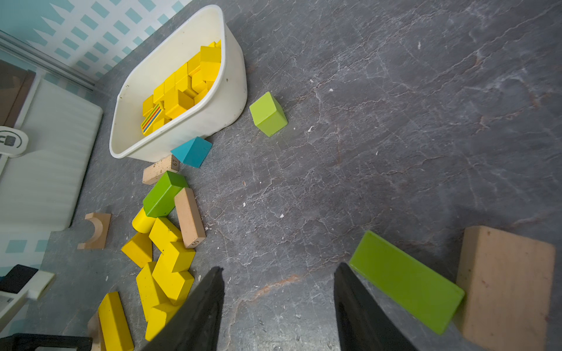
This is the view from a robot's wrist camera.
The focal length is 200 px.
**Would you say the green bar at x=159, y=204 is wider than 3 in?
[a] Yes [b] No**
b

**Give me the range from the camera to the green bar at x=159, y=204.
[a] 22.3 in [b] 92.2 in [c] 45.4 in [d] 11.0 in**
d

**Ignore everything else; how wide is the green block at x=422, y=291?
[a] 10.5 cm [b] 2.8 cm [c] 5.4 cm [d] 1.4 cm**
b

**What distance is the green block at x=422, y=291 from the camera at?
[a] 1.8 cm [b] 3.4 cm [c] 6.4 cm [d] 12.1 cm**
d

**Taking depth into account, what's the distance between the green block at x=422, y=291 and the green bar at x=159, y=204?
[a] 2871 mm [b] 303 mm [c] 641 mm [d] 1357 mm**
b

